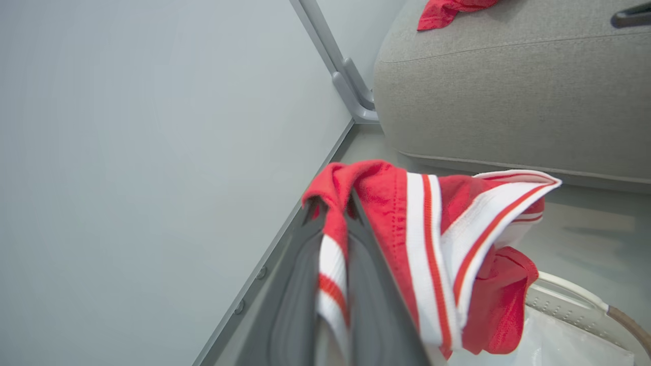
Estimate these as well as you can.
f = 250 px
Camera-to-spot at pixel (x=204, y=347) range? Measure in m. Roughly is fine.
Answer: 0.57 m
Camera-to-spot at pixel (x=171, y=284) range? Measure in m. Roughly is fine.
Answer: 0.49 m
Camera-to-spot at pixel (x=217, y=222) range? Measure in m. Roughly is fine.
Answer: 0.55 m
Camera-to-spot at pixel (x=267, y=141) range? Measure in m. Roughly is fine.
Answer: 0.60 m
